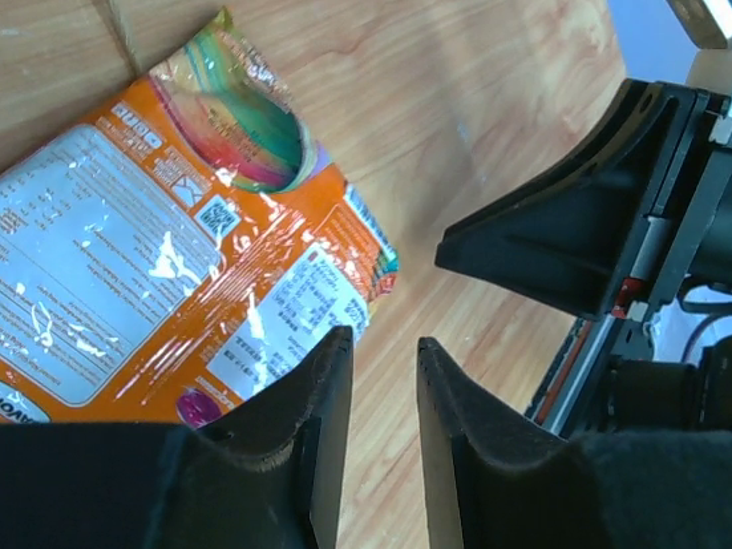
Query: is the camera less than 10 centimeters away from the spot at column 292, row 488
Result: yes
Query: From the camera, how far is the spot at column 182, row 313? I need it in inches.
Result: 6.5 inches
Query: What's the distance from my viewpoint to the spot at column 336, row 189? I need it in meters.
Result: 0.202 meters
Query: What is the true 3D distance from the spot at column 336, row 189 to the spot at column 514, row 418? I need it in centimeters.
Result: 13.4 centimeters
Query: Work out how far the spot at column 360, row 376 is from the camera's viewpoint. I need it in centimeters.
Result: 24.8 centimeters
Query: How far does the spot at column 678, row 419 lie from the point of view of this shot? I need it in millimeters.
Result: 364 millimeters
